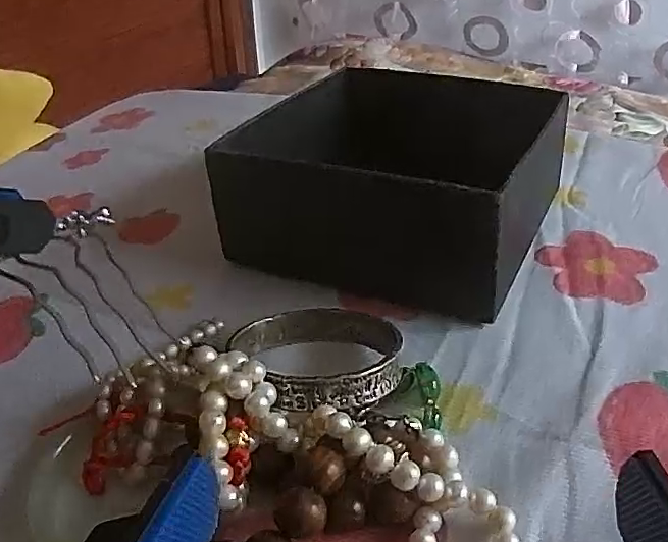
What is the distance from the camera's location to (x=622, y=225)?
28.9 centimetres

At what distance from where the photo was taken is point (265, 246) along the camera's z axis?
0.269m

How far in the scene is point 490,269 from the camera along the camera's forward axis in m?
0.218

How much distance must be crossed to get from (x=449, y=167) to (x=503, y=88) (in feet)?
0.174

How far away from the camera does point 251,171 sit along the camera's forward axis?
250 millimetres

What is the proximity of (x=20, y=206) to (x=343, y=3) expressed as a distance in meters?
2.221

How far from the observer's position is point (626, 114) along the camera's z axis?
3.712 feet

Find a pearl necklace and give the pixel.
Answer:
(440, 509)

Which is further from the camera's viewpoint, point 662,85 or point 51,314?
point 662,85

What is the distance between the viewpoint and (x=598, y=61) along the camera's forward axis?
190.2 cm

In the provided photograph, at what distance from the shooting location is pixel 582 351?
21.7cm

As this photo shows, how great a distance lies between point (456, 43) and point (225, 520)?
216.1cm

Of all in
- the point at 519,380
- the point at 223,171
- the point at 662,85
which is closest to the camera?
the point at 519,380

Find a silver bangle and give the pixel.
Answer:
(329,360)

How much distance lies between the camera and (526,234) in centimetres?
26.0

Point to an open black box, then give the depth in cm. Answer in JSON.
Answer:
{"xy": [390, 186], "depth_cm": 22.1}

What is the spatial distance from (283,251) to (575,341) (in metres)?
0.125

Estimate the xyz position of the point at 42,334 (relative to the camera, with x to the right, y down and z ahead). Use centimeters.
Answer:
(-13.1, 2.7, 25.9)

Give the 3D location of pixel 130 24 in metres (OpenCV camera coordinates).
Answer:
(-0.412, -0.482, 1.129)

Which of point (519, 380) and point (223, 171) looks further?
point (223, 171)
